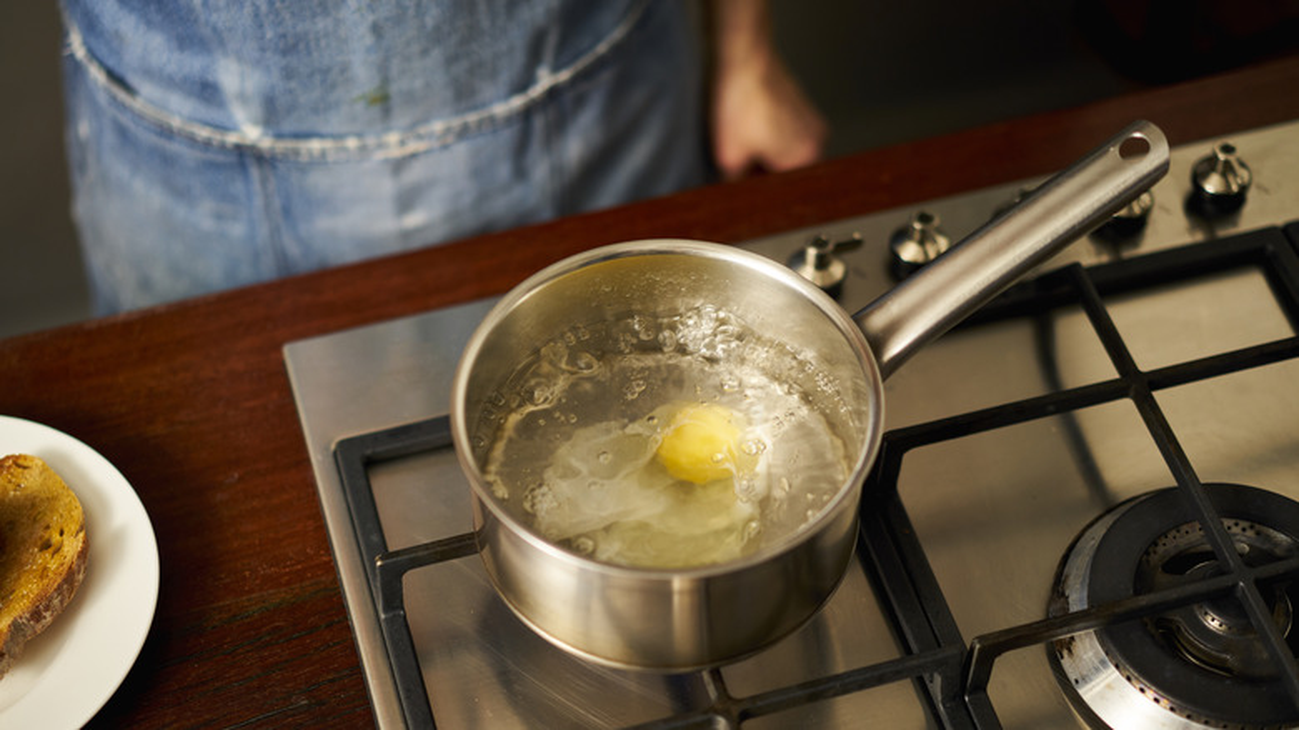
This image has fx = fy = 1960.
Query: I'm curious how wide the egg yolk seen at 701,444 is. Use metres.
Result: 0.035 m
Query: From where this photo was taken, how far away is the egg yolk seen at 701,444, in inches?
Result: 29.5 in
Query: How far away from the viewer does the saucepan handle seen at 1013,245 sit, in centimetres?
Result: 74.4 cm
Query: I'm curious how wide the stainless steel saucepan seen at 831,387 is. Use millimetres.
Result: 144 mm
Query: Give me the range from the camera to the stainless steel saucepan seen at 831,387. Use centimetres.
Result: 76.5 cm
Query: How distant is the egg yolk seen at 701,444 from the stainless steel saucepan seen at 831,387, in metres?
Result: 0.058 m
